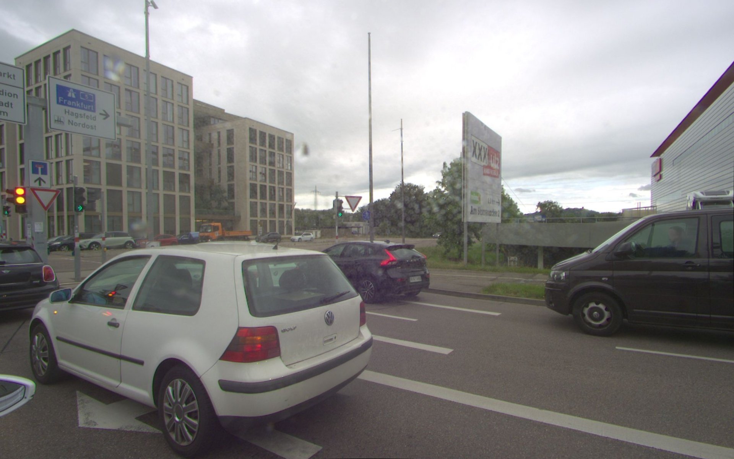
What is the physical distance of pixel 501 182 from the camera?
19.1 metres

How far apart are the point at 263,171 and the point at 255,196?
5.77 m

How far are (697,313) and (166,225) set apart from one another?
214 ft

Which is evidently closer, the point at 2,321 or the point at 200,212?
the point at 2,321

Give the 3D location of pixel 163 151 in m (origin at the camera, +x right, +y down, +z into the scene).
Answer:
(-31.83, -12.77, 58.52)

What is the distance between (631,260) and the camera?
18.8ft

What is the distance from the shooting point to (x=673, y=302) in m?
5.40

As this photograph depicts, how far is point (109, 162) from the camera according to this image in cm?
5183

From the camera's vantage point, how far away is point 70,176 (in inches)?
1973

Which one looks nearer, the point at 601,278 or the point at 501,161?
the point at 601,278

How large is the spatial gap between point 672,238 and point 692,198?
3001cm

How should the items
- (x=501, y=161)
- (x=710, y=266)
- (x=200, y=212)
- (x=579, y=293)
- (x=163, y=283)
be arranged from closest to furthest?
(x=163, y=283)
(x=710, y=266)
(x=579, y=293)
(x=501, y=161)
(x=200, y=212)

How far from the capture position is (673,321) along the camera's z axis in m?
5.45

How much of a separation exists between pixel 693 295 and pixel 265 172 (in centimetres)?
7911

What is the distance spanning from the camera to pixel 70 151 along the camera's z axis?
50.2m

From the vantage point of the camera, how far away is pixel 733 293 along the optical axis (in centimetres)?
502

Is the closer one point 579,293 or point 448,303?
point 579,293

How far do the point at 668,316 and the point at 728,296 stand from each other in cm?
71

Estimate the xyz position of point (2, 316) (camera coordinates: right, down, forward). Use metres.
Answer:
(-6.92, 1.47, 7.12)

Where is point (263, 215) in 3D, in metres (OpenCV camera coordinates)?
(-21.60, -4.18, 77.92)

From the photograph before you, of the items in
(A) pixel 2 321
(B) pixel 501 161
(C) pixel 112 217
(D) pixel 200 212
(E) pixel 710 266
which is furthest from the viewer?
(D) pixel 200 212

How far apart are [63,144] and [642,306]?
6652 cm

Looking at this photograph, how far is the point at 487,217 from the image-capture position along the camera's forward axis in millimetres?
17216
